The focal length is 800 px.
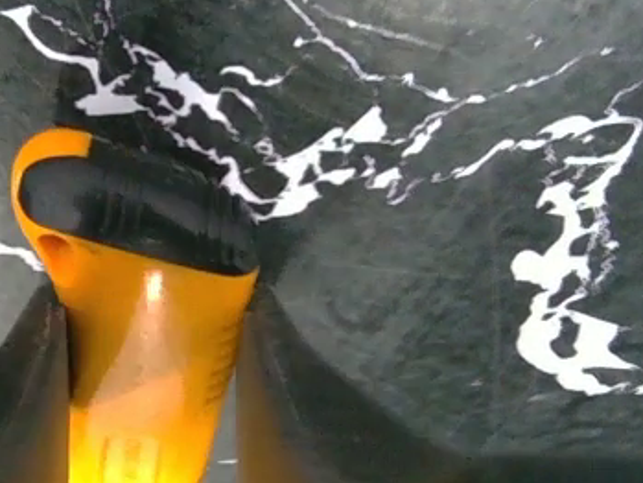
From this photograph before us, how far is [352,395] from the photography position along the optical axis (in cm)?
9.5

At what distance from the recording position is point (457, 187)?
14.5cm

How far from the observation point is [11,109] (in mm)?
124

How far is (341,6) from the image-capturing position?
12.3cm

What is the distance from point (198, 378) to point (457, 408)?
2.70 inches

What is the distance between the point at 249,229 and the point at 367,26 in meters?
0.037

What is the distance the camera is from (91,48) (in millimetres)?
121

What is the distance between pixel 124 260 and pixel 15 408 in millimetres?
37

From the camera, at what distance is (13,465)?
70 mm

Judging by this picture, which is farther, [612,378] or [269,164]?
[612,378]

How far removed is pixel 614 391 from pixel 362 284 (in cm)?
6.2

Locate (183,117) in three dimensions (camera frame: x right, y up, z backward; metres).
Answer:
(-0.023, 0.021, -0.130)

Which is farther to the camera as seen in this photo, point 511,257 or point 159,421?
point 511,257

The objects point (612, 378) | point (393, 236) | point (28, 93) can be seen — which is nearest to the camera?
point (28, 93)

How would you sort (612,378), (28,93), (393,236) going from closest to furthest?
(28,93), (393,236), (612,378)

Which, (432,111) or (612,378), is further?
(612,378)

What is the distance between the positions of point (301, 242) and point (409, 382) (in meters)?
0.043

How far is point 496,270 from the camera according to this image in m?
0.157

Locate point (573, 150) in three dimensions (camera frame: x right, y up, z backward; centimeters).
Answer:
(4.2, 1.6, -14.4)

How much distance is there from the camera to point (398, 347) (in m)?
0.165

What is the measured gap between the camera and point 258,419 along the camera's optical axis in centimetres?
10.1

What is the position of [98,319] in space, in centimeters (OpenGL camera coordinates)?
(-3.5, -1.2, -12.1)
